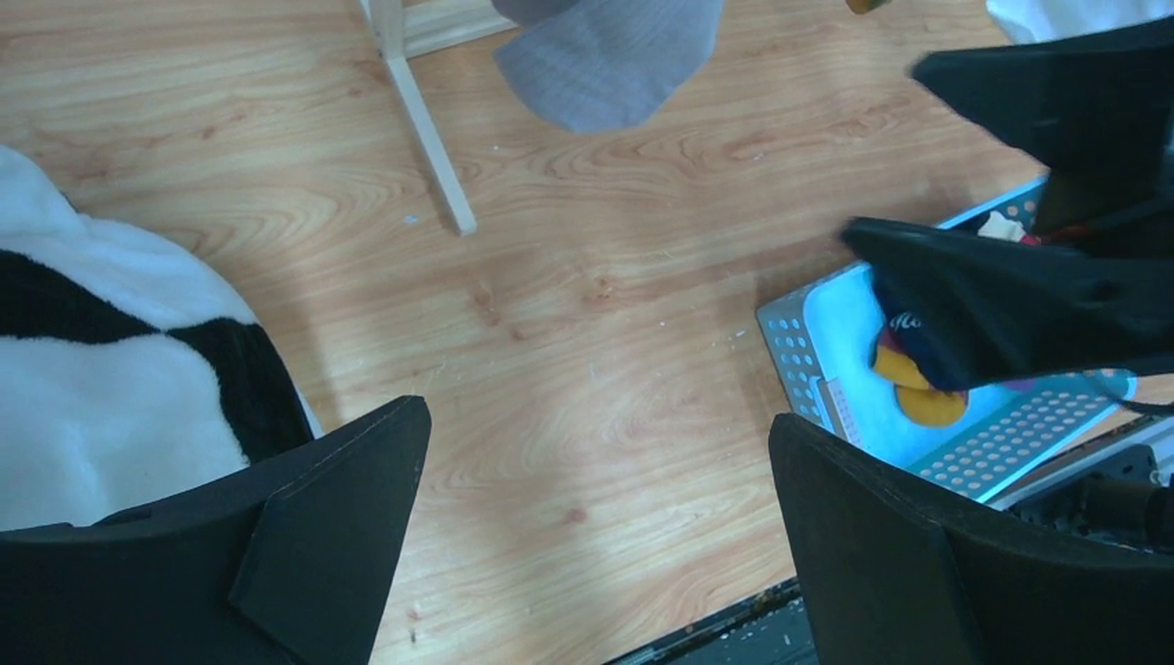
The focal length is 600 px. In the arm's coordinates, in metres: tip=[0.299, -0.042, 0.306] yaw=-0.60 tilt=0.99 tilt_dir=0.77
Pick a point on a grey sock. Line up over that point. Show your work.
Grey sock: at (601, 61)
Where the gripper would land: (479, 396)
Offset right in the picture ≈ 0.022 m
Offset up in the picture ≈ 0.139 m
Picture right, in the arm's axes = (cos(yaw), sin(yaw)) = (cos(-0.60), sin(-0.60)) = (0.825, -0.565)
Picture up, in the arm's axes = (-sin(yaw), cos(yaw)) = (0.565, 0.825)
Move = offset right * picture right + offset up * picture up = 0.022 * (0.825, -0.565) + 0.139 * (0.565, 0.825) = (0.097, 0.102) m
New position = tip + move = (0.299, -0.042) + (0.097, 0.102) = (0.396, 0.060) m
Distance to move = sqrt(0.097^2 + 0.102^2) = 0.141 m
Already lined up (within 0.02 m)? 0.141 >= 0.02, so no
